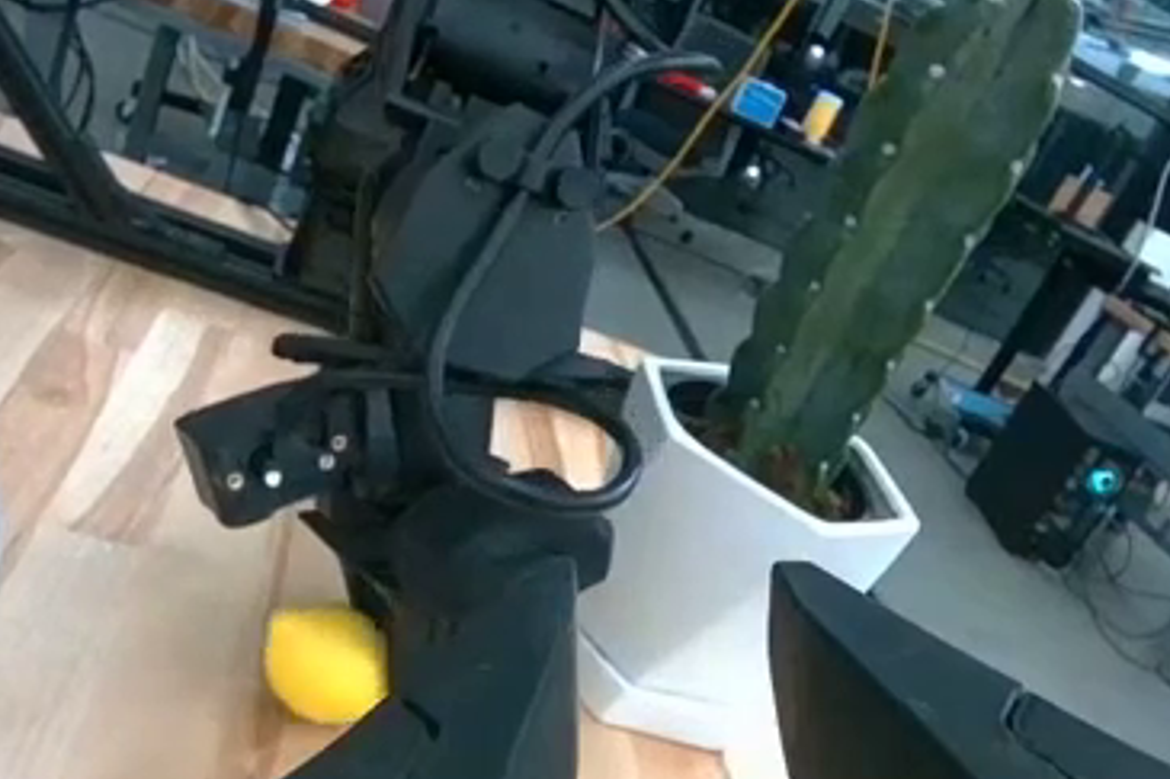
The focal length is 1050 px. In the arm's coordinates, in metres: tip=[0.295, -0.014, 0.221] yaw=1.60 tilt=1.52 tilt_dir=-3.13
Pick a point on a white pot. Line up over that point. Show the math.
White pot: pixel (703, 591)
Where the gripper would land: below the picture
Gap right in the picture ~ 0.105 m
Gap up in the picture ~ 0.290 m
Picture right, in the arm's axes = (cos(yaw), sin(yaw)) = (cos(1.60), sin(1.60)) = (-0.029, 1.000)
Picture up, in the arm's axes = (-sin(yaw), cos(yaw)) = (-1.000, -0.029)
Move = gap right * picture right + gap up * picture up = 0.105 * (-0.029, 1.000) + 0.290 * (-1.000, -0.029) = (-0.293, 0.097) m
New position = tip + move = (0.295, -0.014) + (-0.293, 0.097) = (0.002, 0.083) m
Distance to move = sqrt((-0.293)**2 + 0.097**2) = 0.309 m
Lined up before the move (within 0.02 m)? 0.309 >= 0.02, so no
